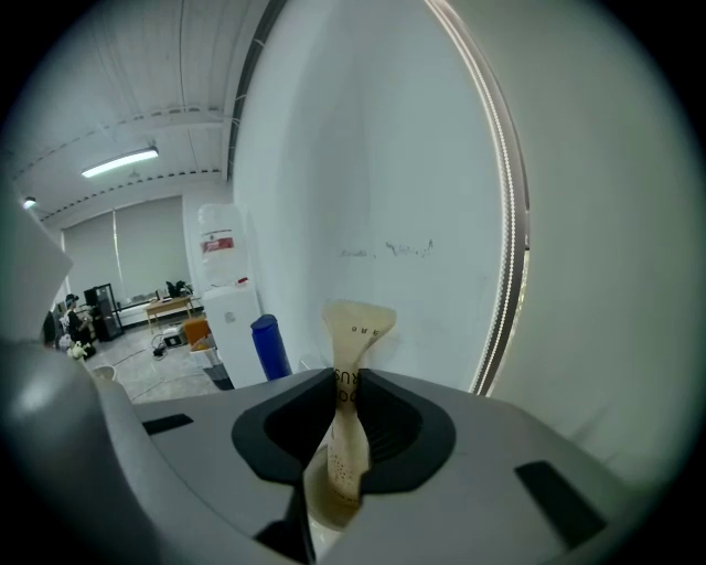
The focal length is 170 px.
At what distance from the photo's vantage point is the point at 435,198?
0.309 ft

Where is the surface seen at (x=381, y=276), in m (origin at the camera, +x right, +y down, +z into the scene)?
(0.027, -0.008, 0.148)

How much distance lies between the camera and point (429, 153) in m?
0.087

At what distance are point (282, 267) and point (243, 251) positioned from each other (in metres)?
0.622

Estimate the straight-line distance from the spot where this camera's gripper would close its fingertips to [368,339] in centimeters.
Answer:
2.5

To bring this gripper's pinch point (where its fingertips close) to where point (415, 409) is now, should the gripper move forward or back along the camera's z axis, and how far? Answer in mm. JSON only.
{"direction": "back", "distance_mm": 49}

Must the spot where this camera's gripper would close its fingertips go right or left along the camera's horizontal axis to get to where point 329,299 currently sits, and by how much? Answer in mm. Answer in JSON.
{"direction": "left", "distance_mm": 25}

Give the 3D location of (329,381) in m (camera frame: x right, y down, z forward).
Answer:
(-0.014, 0.059, 0.094)

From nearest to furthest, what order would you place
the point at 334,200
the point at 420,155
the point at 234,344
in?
the point at 420,155 → the point at 334,200 → the point at 234,344

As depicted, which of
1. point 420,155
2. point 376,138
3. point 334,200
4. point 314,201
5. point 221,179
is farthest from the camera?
point 221,179

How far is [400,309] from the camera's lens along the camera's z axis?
0.451ft

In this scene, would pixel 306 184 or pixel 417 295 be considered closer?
pixel 417 295

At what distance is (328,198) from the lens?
0.189m

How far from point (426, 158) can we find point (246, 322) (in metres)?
1.050

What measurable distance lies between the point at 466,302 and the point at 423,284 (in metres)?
0.033

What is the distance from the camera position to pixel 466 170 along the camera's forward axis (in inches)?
2.91

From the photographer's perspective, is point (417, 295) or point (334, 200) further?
point (334, 200)

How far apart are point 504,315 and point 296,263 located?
32.0 cm

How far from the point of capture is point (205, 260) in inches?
28.62

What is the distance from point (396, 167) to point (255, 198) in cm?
68.6

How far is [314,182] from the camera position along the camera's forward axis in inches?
8.10

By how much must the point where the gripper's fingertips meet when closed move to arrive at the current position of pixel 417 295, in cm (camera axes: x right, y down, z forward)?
(5.7, -4.5, 1.6)

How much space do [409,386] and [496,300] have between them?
73 millimetres

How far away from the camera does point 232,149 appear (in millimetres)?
1797

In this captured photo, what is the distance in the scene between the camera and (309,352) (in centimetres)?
36.3

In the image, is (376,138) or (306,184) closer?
(376,138)

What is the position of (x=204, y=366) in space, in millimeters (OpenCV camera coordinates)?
(-1065, 594, 897)
